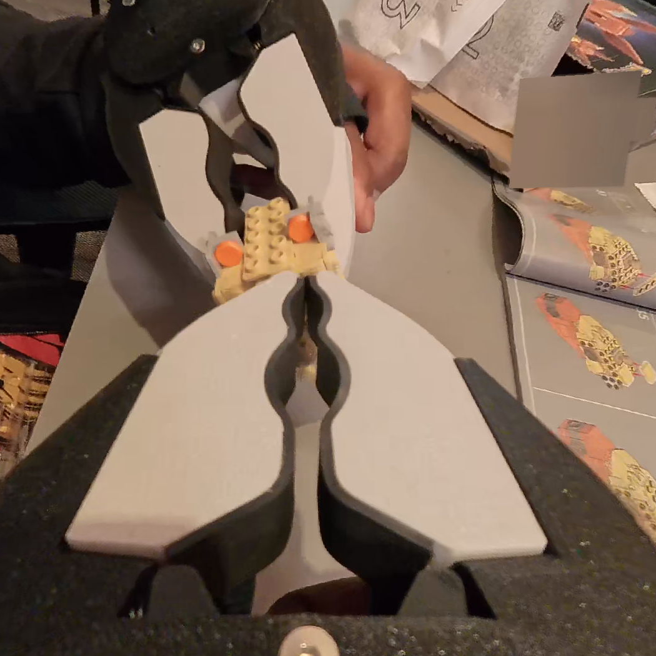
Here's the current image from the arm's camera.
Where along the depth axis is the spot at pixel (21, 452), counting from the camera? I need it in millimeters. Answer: ~245 mm
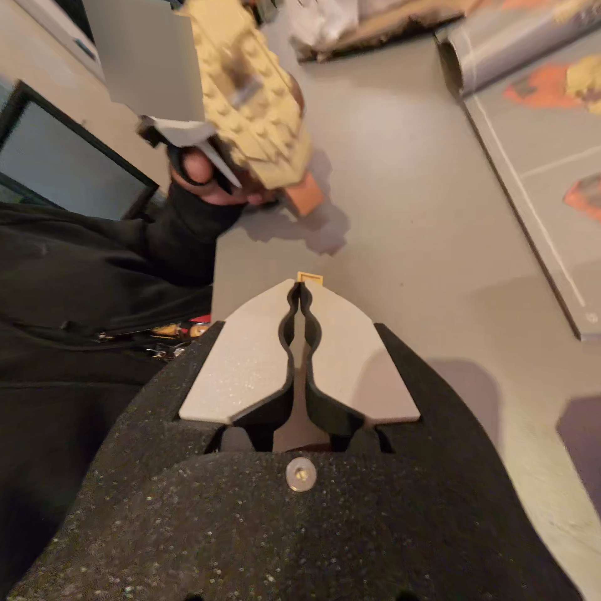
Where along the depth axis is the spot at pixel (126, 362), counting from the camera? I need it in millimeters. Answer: ~225 mm
